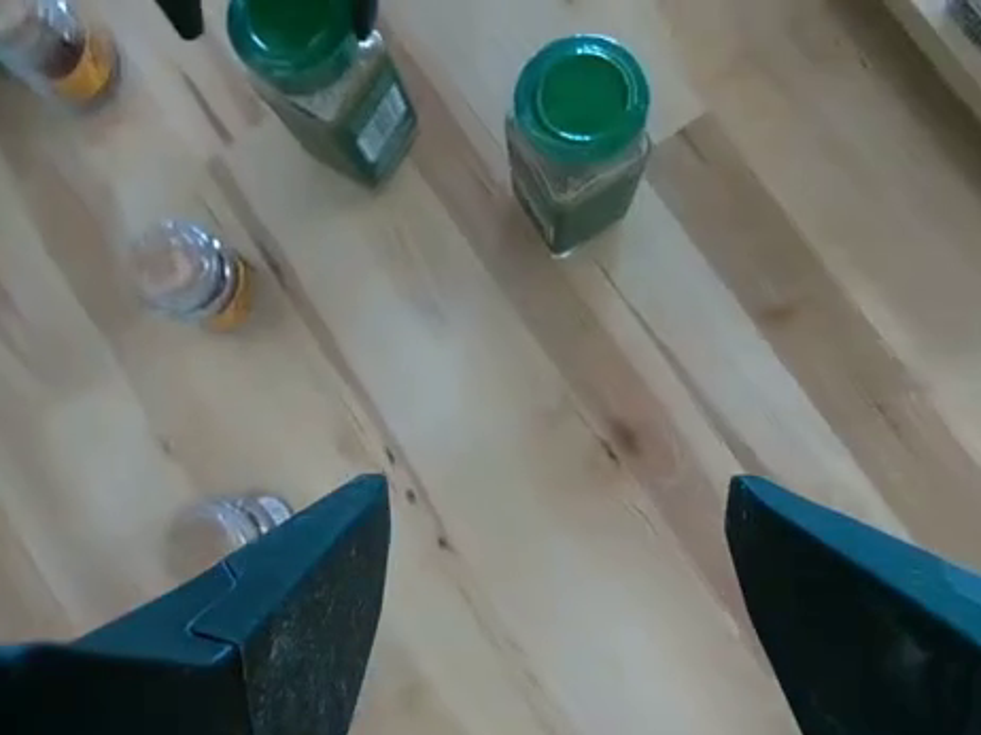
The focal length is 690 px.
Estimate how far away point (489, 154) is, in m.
0.336
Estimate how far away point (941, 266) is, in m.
0.319
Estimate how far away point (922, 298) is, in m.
0.319
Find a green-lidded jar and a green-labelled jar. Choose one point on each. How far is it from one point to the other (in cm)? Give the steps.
Green-lidded jar: at (580, 96), depth ~ 22.5 cm
Green-labelled jar: at (306, 43), depth ~ 23.1 cm
Gap across the image ~ 9.4 cm
Depth gap = 23.1 - 22.5 = 0.6 cm
Straight-line distance = sqrt(gap across the image**2 + depth gap**2) = sqrt(9.4**2 + 0.6**2) = 9.4 cm
